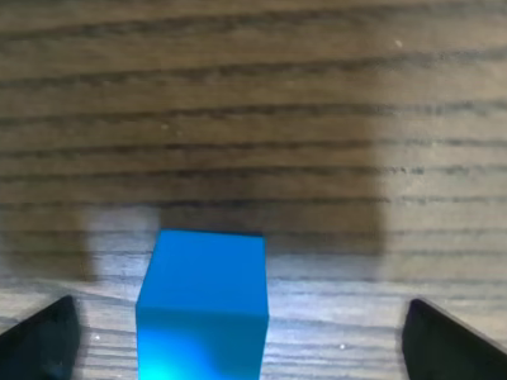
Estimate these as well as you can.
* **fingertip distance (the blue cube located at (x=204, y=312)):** 2.1 cm.
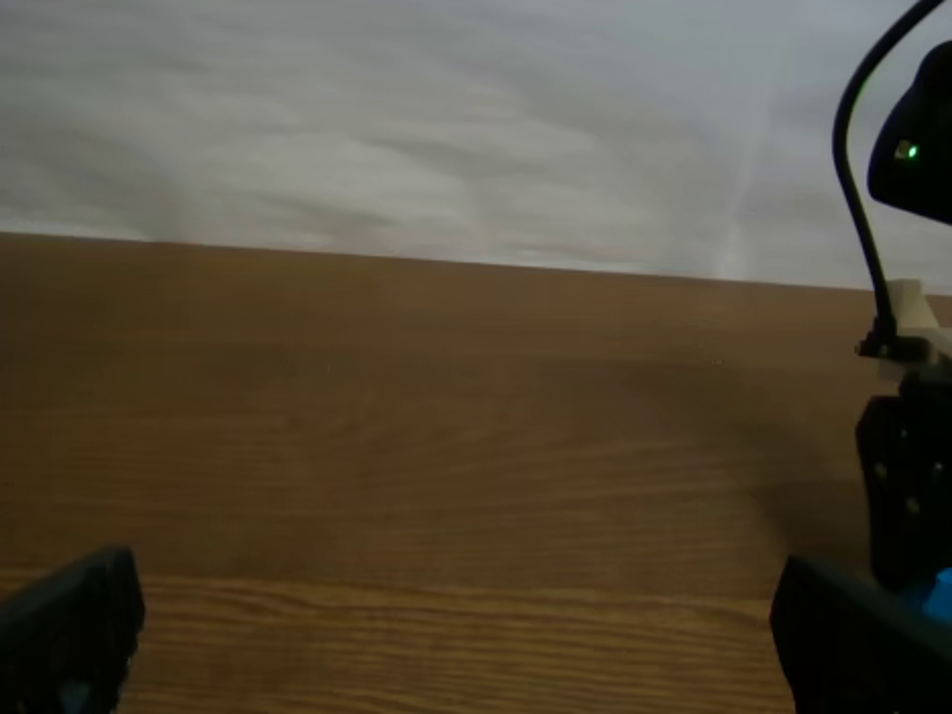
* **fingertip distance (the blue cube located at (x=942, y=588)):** 31.2 cm.
